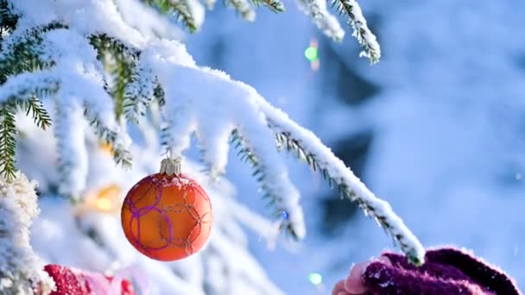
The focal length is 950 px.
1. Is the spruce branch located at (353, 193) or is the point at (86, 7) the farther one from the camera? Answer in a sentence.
Out of the spruce branch located at (353, 193) and the point at (86, 7), the one further from the camera is the point at (86, 7).
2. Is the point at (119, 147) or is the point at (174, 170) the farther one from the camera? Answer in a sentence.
Out of the point at (119, 147) and the point at (174, 170), the one further from the camera is the point at (174, 170).
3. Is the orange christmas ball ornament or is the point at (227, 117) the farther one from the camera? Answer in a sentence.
Out of the orange christmas ball ornament and the point at (227, 117), the one further from the camera is the orange christmas ball ornament.
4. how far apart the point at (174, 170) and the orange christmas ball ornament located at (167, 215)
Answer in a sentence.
The distance from the point at (174, 170) to the orange christmas ball ornament located at (167, 215) is 3.8 cm.
